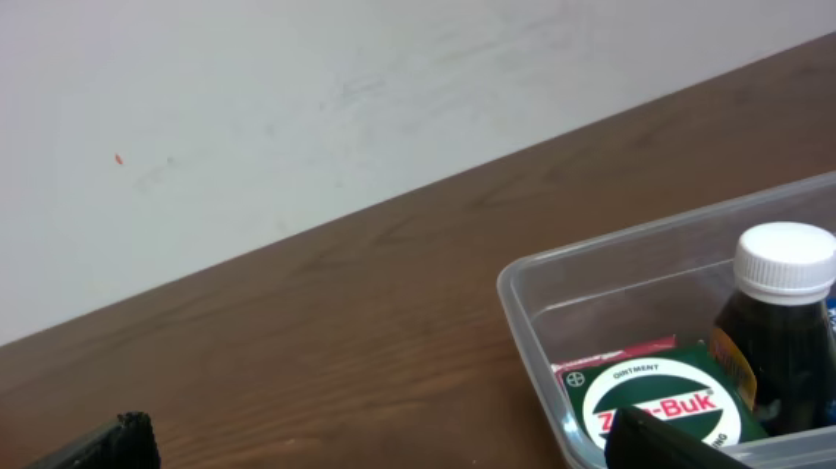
Right now, the bottle seen at 778,315 is 18.2 centimetres from the gripper tips.
